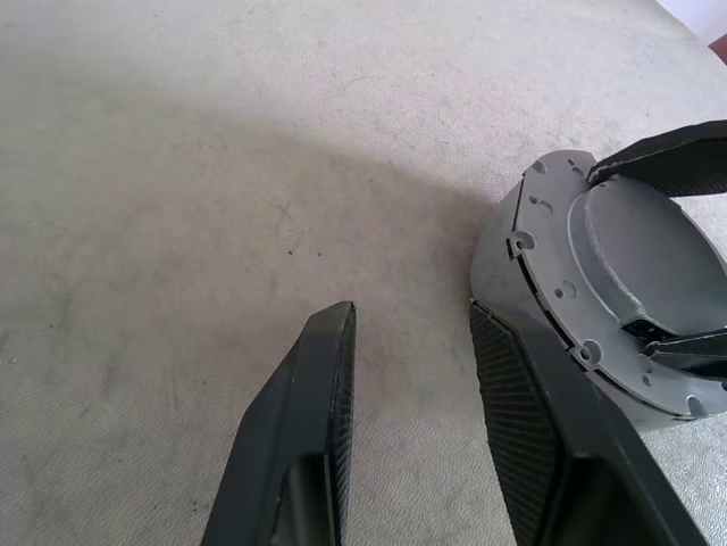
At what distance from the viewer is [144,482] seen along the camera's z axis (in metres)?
0.091

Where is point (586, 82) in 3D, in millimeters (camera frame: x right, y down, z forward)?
(146, -126, 289)

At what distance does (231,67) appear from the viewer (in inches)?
6.57

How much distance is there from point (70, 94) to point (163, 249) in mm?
60

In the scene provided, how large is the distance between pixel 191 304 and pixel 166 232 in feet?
0.075

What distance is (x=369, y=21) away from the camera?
222 millimetres

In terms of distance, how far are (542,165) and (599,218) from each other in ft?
0.093

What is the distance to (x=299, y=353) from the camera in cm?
8.8

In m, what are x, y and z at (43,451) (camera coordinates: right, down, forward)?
(-0.063, 0.035, 0.089)

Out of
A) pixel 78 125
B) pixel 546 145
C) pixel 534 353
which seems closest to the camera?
pixel 534 353

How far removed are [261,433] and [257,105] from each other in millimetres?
129

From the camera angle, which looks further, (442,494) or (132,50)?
(132,50)

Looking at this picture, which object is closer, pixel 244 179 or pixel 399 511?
pixel 399 511

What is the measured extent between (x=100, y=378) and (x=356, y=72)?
157mm

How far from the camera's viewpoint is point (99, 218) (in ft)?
0.383

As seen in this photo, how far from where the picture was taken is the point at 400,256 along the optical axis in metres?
0.149

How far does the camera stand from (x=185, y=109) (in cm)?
14.8

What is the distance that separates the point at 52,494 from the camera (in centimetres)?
8.5

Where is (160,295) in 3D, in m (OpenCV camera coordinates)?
(-0.051, 0.005, 0.113)

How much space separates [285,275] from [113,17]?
4.55 inches

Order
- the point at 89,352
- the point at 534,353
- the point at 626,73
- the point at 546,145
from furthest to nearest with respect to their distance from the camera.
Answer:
1. the point at 626,73
2. the point at 546,145
3. the point at 89,352
4. the point at 534,353

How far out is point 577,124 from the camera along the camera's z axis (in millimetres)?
252

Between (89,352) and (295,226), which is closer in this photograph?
(89,352)
